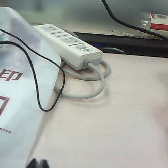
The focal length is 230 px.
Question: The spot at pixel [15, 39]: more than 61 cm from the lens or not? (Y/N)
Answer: N

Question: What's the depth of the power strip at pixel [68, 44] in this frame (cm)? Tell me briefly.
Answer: 46.0 cm, roughly.

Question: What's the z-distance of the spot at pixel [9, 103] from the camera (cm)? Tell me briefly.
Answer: 31.5 cm or so.

